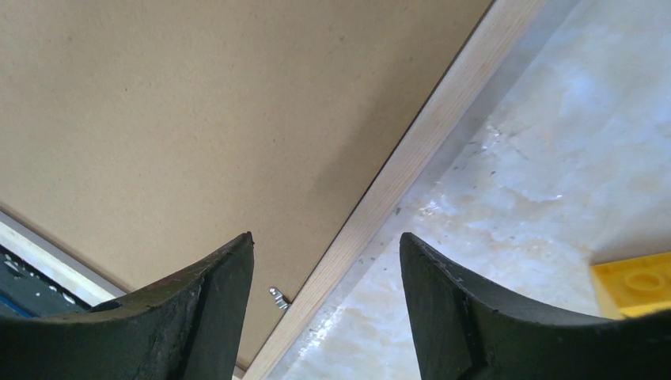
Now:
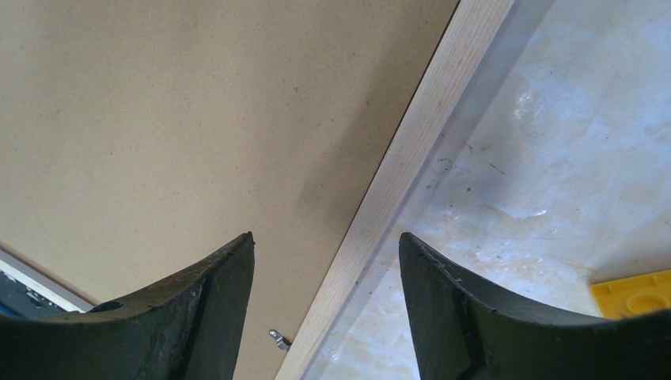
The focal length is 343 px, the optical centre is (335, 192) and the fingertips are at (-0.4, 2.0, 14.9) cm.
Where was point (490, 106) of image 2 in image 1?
[525, 95]
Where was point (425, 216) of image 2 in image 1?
[449, 196]
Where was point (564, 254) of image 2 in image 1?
[572, 236]
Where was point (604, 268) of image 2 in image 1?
[605, 251]
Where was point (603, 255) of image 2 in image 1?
[605, 238]
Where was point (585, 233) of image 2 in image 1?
[593, 217]
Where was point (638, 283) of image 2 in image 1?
[635, 264]
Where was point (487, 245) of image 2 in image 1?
[503, 225]
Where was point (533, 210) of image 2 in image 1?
[549, 195]
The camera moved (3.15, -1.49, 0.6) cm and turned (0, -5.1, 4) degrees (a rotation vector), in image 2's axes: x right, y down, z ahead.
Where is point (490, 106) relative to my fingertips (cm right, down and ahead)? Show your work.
In image 1: (525, 95)
Lens distortion: small
Without the rotation = (525, 95) rotated by (0, 5.1, -4) degrees = (559, 75)
Shift in x = 559 - 490 = 69 px
Pixels from centre = 559 - 335 = 224 px
Depth = (focal length · move right - pixels from centre · move ahead) / shift = (343 · 3.15 - 224 · 0.6) / 69 = (1080.45 - 134.4) / 69 = 946.05 / 69 = 13.7 cm
Right of the camera = (x - centre x) · depth / focal length = (490 - 335) · 13.7 / 343 = 6.2 cm
Down from the camera = (y - centre y) · depth / focal length = (106 - 192) · 13.7 / 343 = -3.4 cm
From the fingertips = (right, down, depth) - fingertips = (6.2, -3.4, 13.7) - (-0.4, 2.0, 14.9) = (6.6, -5.4, -1.2) cm
If I closed now, would that point be between the fingertips? no
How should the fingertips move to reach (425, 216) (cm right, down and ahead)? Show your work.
In image 1: (449, 196)
Lens distortion: small
Without the rotation = (449, 196) rotated by (0, 5.1, -4) degrees = (484, 187)
Shift in x = 484 - 425 = 59 px
Pixels from centre = 484 - 335 = 149 px
Depth = (focal length · move right - pixels from centre · move ahead) / shift = (343 · 3.15 - 149 · 0.6) / 59 = (1080.45 - 89.4) / 59 = 991.05 / 59 = 16.8 cm
Right of the camera = (x - centre x) · depth / focal length = (425 - 335) · 16.8 / 343 = 4.4 cm
Down from the camera = (y - centre y) · depth / focal length = (216 - 192) · 16.8 / 343 = 1.2 cm
From the fingertips = (right, down, depth) - fingertips = (4.4, 1.2, 16.8) - (-0.4, 2.0, 14.9) = (4.8, -0.8, 1.9) cm
If I closed now, would that point be between the fingertips? no
